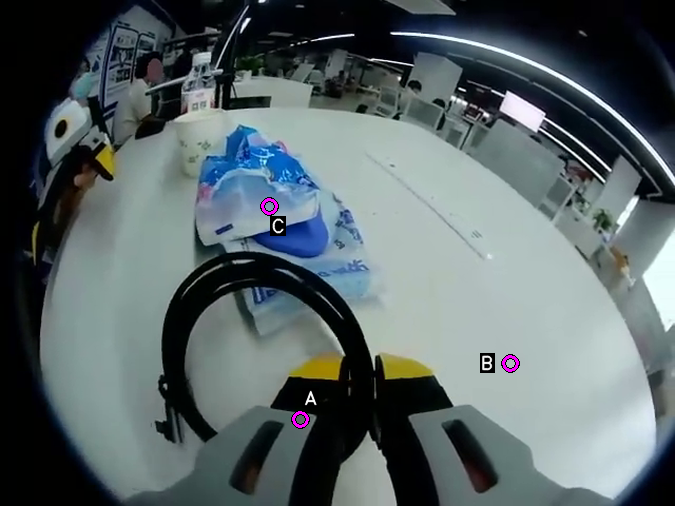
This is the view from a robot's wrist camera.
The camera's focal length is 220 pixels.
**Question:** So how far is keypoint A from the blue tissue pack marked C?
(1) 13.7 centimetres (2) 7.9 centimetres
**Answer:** (1) 13.7 centimetres

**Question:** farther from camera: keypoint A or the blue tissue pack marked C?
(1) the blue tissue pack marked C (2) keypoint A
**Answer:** (1) the blue tissue pack marked C

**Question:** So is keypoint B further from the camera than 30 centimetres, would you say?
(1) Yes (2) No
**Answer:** (2) No

